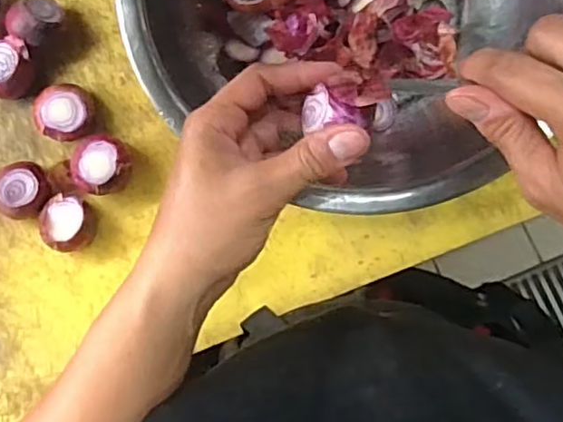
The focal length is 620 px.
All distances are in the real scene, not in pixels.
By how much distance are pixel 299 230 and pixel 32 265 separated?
22.0cm

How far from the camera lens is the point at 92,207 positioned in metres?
0.49

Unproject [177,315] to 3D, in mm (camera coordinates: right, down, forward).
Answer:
(-54, 50, 320)

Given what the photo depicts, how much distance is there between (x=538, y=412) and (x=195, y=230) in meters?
0.17

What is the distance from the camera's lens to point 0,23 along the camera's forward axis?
1.567 feet

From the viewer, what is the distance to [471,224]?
0.51 m

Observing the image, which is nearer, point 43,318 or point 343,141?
point 343,141

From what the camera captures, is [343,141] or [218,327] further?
[218,327]

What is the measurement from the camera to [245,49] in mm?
487

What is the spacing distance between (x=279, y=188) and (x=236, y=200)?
0.072ft

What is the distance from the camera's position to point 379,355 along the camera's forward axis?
32.7 centimetres

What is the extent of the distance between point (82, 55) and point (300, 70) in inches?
10.02

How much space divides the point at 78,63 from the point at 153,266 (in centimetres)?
26.0

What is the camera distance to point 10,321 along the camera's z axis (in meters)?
0.51

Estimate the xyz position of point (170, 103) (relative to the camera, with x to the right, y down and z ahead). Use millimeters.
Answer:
(-78, -75, 418)

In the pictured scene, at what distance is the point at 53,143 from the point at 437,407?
35.8cm

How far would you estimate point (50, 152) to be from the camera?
19.80 inches

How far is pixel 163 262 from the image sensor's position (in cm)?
31.2

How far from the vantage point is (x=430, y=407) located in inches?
11.68

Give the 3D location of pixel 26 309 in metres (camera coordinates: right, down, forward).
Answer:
(-0.210, 0.077, 0.508)
